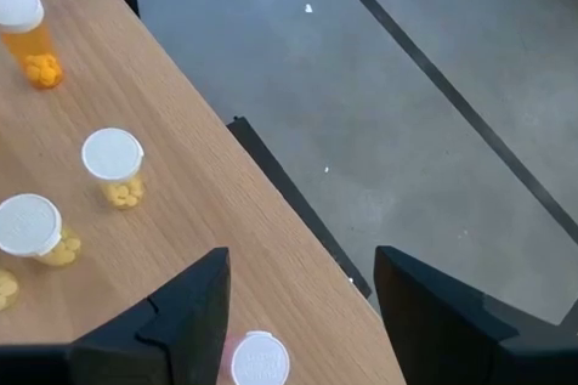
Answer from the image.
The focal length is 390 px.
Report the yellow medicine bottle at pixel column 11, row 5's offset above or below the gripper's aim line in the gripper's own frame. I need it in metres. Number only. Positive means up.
0.076
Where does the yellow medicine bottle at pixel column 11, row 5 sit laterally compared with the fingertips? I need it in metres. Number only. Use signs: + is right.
-0.140
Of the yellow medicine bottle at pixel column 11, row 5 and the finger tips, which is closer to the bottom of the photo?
the finger tips
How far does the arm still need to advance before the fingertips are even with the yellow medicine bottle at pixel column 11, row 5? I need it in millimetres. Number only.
118
